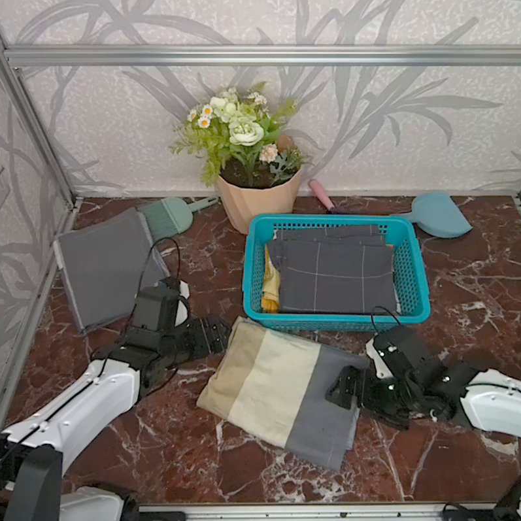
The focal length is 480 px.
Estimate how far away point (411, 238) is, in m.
1.01
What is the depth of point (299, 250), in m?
1.04
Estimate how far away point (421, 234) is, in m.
1.15
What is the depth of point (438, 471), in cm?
82.3
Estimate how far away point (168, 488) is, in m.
0.80
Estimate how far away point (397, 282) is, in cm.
103.5
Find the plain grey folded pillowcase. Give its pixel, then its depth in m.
(116, 252), 1.103 m
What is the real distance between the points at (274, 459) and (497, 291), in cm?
59.7
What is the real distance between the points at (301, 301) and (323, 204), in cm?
31.4
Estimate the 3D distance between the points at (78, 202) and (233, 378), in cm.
66.6
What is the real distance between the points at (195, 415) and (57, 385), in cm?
27.6
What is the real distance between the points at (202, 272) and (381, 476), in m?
0.55
